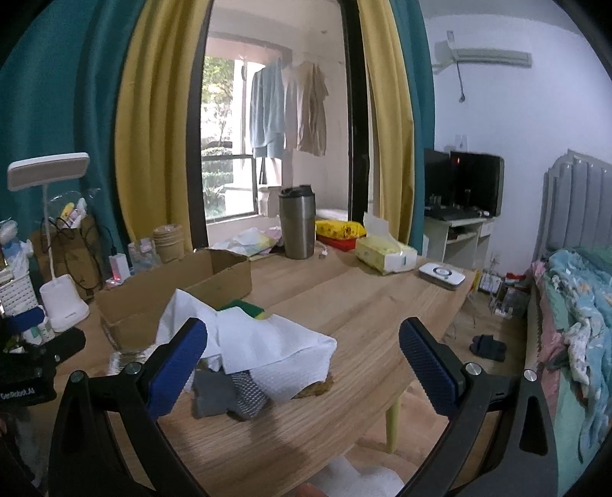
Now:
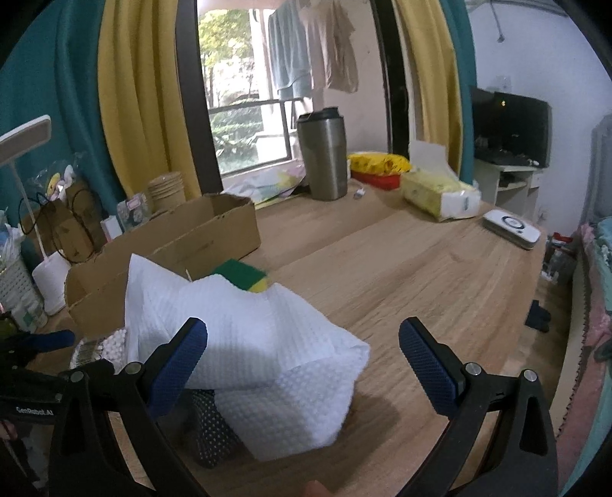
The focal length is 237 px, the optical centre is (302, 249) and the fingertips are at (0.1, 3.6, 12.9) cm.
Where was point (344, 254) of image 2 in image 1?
[314, 297]
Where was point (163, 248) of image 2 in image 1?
[193, 287]
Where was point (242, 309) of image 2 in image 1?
[259, 327]
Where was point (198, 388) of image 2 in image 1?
[237, 371]
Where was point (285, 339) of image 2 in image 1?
[288, 340]
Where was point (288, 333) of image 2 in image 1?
[289, 337]
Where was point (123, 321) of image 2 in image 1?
[155, 338]
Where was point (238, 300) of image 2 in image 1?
[256, 321]
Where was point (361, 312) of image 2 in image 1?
[328, 332]
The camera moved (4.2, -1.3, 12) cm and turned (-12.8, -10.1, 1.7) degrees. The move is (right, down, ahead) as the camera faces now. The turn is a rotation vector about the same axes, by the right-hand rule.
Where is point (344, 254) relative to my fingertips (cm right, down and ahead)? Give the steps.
Match in image 1: (314, 297)
Lens distortion: too large to triangulate
Depth ≈ 28.1 cm
Right of the camera = (x − centre x) × depth ÷ focal length = (344 − 302) × 28.1 ÷ 237 = 5.0 cm
Down from the camera = (y − centre y) × depth ÷ focal length = (254 − 249) × 28.1 ÷ 237 = 0.6 cm
Offset = (right, down, depth) − fingertips = (5.0, 0.6, 28.1) − (0.1, 3.6, 12.9) = (4.9, -3.0, 15.2) cm
Would the fingertips close on that exact spot? no
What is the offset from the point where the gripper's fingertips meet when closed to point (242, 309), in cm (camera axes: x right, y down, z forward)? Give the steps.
Match in image 1: (259, 327)
Lens distortion: small
Without the rotation = (259, 327) rotated by (12.8, 10.1, -1.7) degrees = (304, 271)
Shift in x = 304 − 242 = 62 px
Pixels from centre = 304 − 302 = 2 px
Depth = (focal length × move right − pixels from centre × move ahead) ÷ shift = (237 × 4.2 − 2 × 12) ÷ 62 = (995.4 − 24) ÷ 62 = 971.4 ÷ 62 = 15.7 cm
Right of the camera ≈ -4.2 cm
Down from the camera ≈ 4.2 cm
Offset = (right, down, depth) − fingertips = (-4.2, 4.2, 15.7) − (0.1, 3.6, 12.9) = (-4.3, 0.6, 2.8) cm
Would the fingertips close on that exact spot? no
